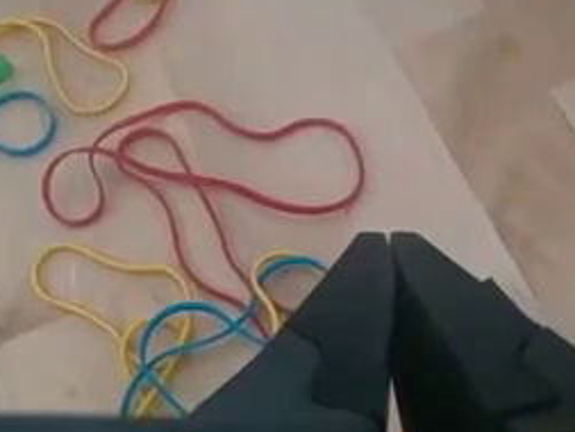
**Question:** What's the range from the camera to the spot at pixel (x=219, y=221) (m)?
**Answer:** 0.292

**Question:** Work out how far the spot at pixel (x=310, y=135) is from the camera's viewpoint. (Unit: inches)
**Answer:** 11.9

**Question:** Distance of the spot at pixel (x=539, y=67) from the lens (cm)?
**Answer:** 29.8

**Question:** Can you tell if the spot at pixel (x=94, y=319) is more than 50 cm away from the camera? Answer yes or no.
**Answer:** No.

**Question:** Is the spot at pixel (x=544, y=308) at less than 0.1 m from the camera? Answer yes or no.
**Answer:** No.

